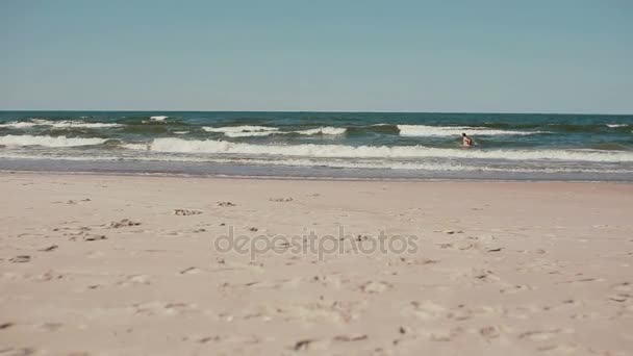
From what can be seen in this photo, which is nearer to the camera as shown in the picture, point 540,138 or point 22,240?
point 22,240

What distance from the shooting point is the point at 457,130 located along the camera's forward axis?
34.5 meters

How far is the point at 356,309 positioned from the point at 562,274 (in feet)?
6.87

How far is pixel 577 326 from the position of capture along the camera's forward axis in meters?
3.10

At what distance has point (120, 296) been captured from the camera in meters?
3.41

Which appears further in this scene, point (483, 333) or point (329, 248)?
point (329, 248)

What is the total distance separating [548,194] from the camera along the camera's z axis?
374 inches

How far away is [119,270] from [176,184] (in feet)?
20.3

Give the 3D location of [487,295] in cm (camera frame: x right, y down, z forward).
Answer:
(131, 89, 359)

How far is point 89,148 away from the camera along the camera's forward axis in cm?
2073

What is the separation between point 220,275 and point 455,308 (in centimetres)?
188

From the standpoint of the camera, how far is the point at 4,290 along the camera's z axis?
3.43 meters

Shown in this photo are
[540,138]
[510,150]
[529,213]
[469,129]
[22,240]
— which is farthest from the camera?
[469,129]

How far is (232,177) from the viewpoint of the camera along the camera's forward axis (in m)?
11.8

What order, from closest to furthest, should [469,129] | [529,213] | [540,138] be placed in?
[529,213], [540,138], [469,129]

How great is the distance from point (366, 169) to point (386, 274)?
10370 millimetres

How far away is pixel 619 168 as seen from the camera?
607 inches

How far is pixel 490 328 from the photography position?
3021mm

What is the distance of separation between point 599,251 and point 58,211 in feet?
22.2

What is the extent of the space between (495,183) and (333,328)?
911cm

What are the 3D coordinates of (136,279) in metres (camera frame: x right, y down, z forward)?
(-1.44, 0.81, 3.76)

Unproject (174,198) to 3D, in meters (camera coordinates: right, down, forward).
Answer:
(-2.44, 0.35, 8.06)

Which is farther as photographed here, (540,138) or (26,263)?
(540,138)
